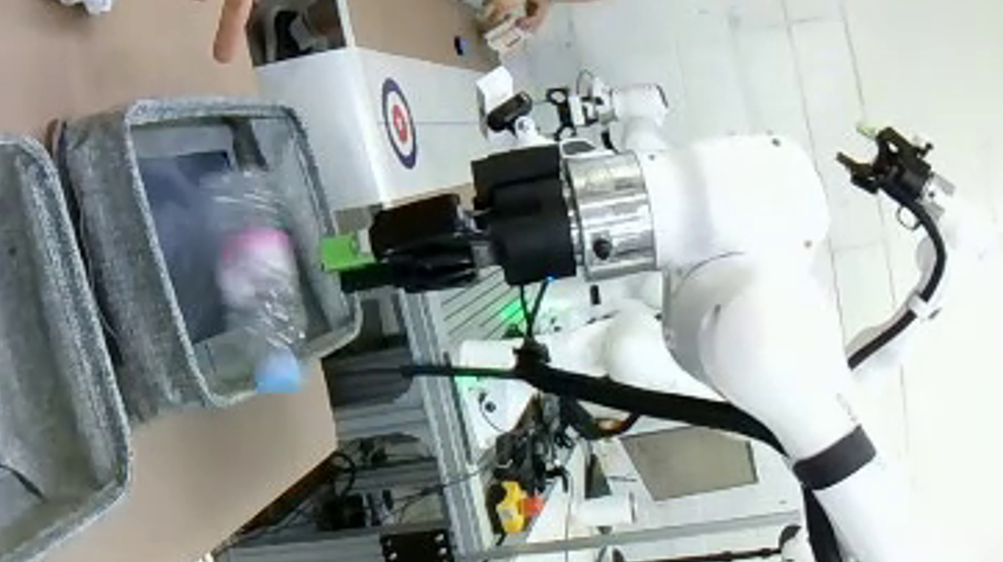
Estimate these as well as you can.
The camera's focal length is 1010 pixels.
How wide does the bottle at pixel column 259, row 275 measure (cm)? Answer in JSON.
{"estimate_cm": 6.7}

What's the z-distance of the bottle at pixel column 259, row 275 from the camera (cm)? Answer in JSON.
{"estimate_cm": 84.6}

